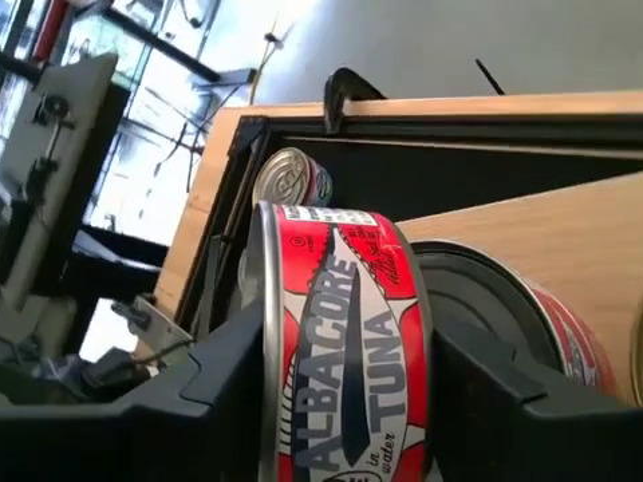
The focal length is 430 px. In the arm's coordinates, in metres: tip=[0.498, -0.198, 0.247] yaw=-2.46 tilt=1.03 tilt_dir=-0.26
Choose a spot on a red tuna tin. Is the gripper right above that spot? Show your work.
Red tuna tin: pixel (338, 334)
Spot straight below the gripper: (593, 380)
Gap right in the image ≈ 0.016 m (measured in the arm's xy plane; from this camera angle, the point appears left of the landing spot)
Gap up in the image ≈ -0.010 m (measured in the arm's xy plane; from this camera angle, the point appears above the landing spot)
Image right, in the arm's axes = (cos(yaw), sin(yaw)) = (cos(-2.46), sin(-2.46)) = (-0.777, -0.630)
Image up, in the arm's axes = (-sin(yaw), cos(yaw)) = (0.630, -0.777)
Move = gap right × image right + gap up × image up = 0.016 × (-0.777, -0.630) + (-0.010) × (0.630, -0.777) = (-0.019, -0.002) m
Target = tip + move = (0.498, -0.198) + (-0.019, -0.002) = (0.479, -0.200) m
Length of the move = √((-0.019)² + (-0.002)²) = 0.019 m
Lined up (within 0.02 m)? 0.019 < 0.02, so yes
